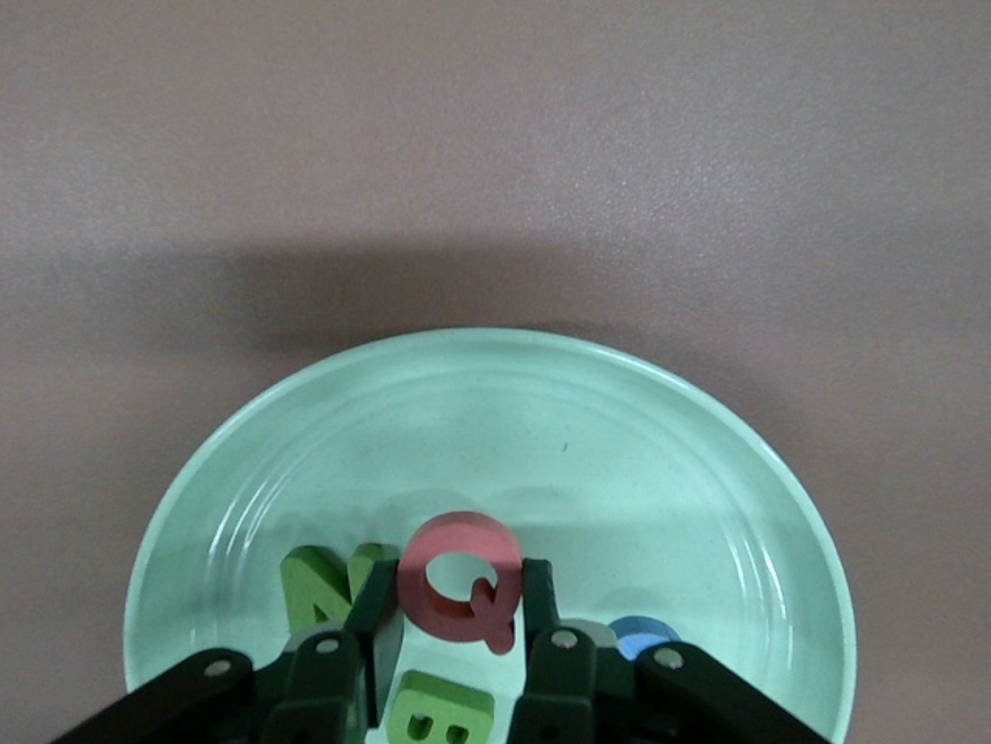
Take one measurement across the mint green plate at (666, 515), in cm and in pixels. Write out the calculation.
Actual span: about 17.0 cm
Edges: (165, 497), (834, 547)
Span in the image = sqrt((834 - 165)^2 + (547 - 497)^2) = 671 px
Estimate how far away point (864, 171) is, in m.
0.157
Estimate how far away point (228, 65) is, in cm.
15.5
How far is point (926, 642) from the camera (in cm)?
18.5
